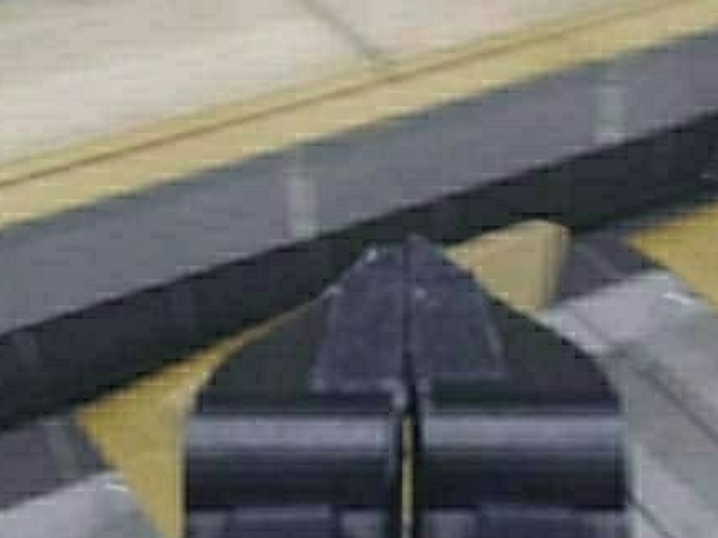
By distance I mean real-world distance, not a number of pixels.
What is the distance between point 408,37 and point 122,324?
761mm

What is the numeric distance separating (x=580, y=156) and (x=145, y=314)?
0.873m

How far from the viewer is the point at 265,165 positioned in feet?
5.890

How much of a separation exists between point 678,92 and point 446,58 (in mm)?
879

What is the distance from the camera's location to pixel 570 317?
6.278ft

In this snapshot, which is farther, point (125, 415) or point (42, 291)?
point (42, 291)

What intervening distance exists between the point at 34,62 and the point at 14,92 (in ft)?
0.267

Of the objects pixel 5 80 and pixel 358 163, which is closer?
pixel 5 80

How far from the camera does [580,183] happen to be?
210.3 cm

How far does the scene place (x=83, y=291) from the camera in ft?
5.914

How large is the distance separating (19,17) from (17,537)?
2.505 feet

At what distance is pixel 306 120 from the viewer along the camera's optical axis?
4.414 feet

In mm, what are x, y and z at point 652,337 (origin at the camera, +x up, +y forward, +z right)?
(-122, 1851, 511)

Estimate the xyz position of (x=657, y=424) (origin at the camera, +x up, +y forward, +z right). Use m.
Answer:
(-0.248, 1.686, 0.472)

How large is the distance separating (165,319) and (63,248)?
0.744 ft

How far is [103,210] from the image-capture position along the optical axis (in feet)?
5.676

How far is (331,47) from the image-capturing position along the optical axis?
4.605ft

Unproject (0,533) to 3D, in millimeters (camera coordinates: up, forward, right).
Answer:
(-394, 1665, -530)

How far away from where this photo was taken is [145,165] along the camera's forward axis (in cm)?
129.5

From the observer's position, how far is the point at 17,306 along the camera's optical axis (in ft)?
5.804

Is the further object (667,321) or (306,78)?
(667,321)
